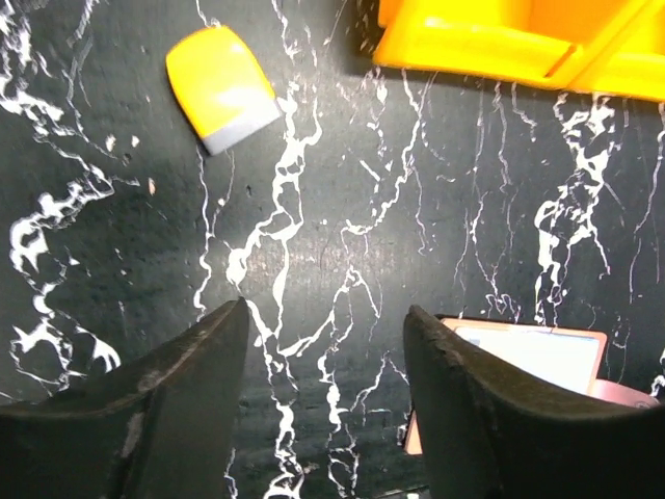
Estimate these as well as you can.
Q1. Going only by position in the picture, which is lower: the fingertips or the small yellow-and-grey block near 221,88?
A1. the fingertips

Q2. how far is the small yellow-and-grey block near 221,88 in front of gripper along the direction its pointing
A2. 11.7 cm

